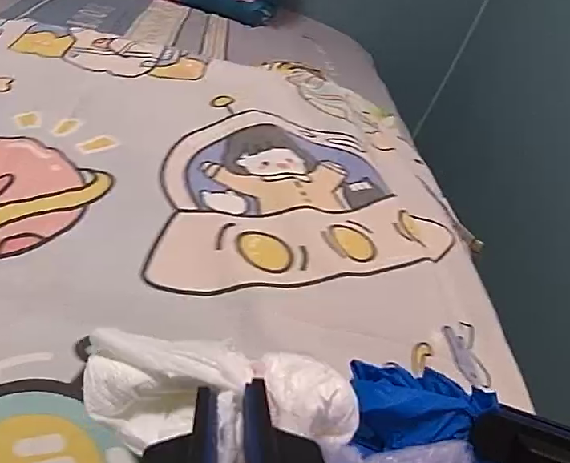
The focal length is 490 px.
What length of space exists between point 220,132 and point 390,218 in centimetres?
19.1

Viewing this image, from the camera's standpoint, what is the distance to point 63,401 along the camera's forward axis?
21.8 cm

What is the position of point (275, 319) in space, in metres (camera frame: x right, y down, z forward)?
(-0.006, 0.057, 0.317)

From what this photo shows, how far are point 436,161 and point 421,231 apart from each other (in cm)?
113.5

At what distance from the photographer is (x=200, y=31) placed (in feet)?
3.077

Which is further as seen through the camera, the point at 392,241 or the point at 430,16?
the point at 430,16

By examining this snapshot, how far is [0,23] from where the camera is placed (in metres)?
0.555

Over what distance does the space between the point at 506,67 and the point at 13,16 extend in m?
1.260

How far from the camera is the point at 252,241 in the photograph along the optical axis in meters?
0.375

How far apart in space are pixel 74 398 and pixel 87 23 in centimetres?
78.8

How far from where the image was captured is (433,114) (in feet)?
5.512

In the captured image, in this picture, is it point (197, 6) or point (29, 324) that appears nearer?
point (29, 324)

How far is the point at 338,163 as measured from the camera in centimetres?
52.1

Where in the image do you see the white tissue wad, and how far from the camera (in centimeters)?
(146,388), 12.2 centimeters

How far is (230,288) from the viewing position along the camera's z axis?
0.326 meters

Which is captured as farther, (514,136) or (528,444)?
(514,136)

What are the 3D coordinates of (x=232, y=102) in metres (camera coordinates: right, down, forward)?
(-0.058, -0.147, 0.546)

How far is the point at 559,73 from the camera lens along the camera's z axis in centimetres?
104.4
